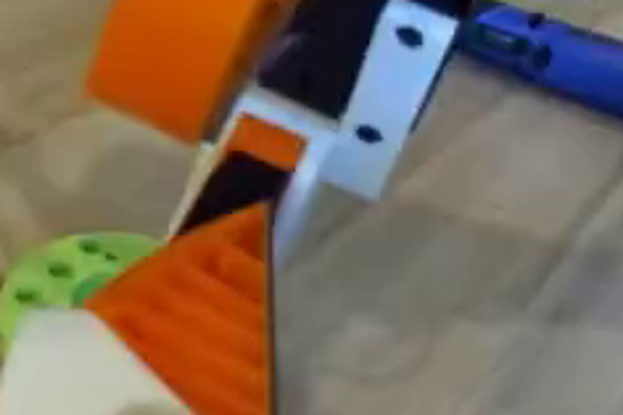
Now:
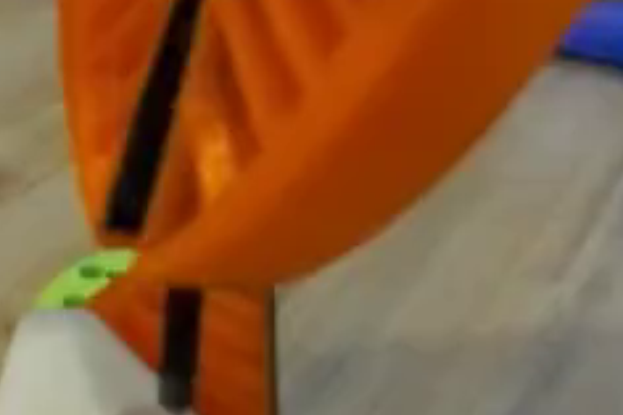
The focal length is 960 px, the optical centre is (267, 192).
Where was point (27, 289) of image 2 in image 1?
[6, 245]
